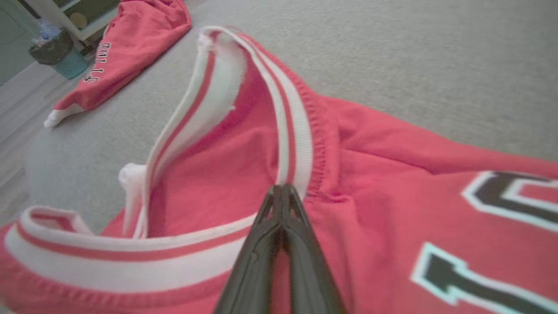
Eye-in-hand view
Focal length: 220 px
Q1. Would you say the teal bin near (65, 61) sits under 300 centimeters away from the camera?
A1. Yes

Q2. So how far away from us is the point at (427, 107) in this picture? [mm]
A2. 118 millimeters

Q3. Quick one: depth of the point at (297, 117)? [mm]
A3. 105 millimeters

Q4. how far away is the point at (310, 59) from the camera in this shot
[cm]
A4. 17.2 centimeters

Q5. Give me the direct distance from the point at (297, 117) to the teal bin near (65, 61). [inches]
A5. 80.6 inches

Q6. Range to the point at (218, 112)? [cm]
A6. 11.8 centimeters

